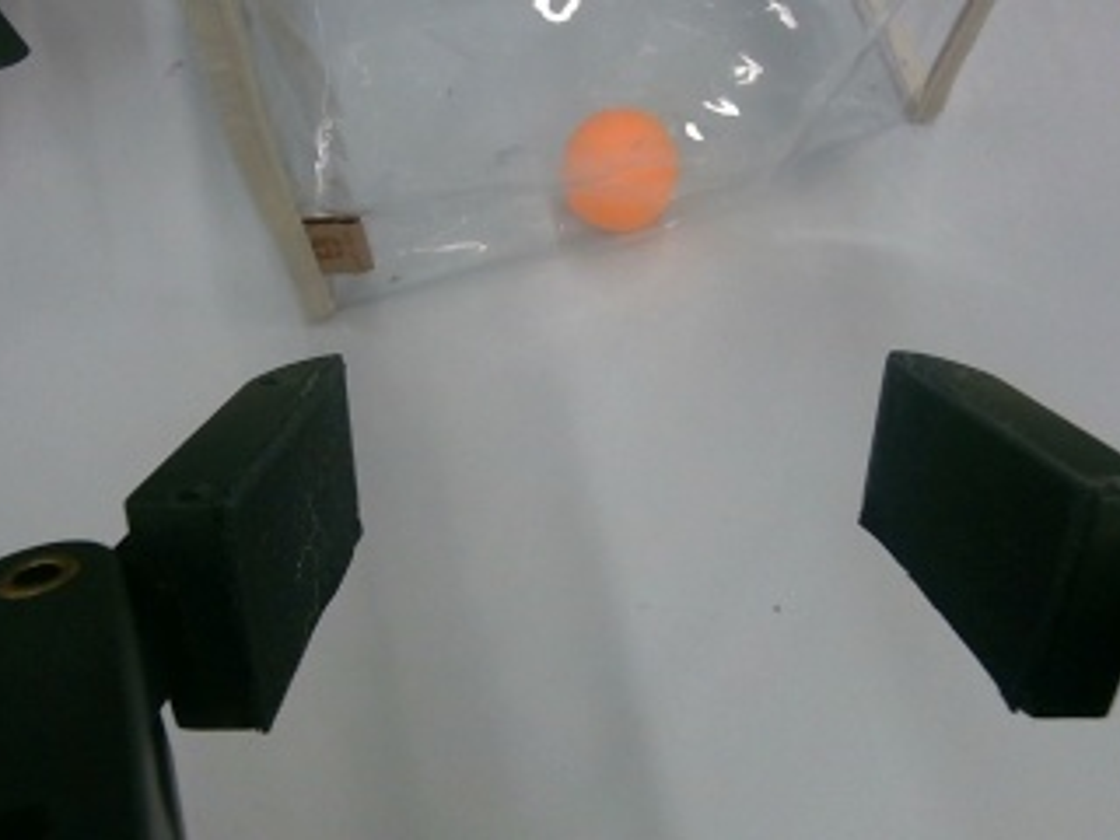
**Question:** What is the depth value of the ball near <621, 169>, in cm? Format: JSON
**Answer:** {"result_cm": 28.9}

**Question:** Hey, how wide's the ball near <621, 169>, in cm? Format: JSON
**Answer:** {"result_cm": 4.2}

